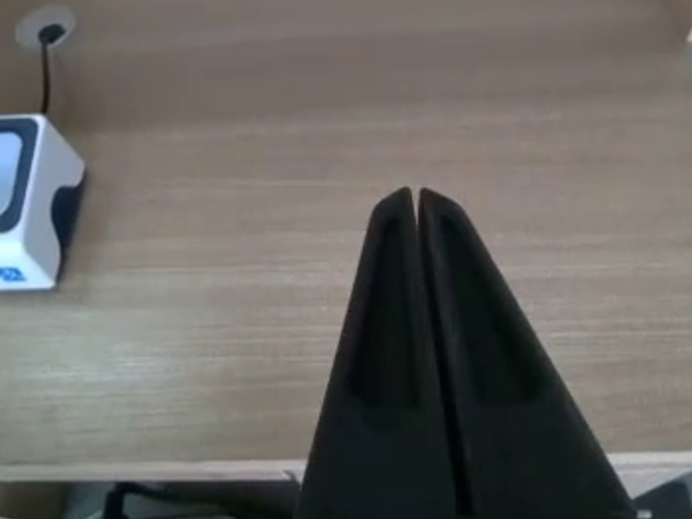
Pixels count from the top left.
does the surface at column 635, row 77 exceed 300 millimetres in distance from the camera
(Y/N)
Y
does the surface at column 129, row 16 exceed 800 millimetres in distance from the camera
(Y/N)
N
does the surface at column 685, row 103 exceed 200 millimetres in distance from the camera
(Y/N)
Y
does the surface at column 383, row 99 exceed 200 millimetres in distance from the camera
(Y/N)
Y
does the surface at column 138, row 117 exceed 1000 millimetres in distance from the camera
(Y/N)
N
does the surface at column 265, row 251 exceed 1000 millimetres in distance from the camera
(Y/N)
N
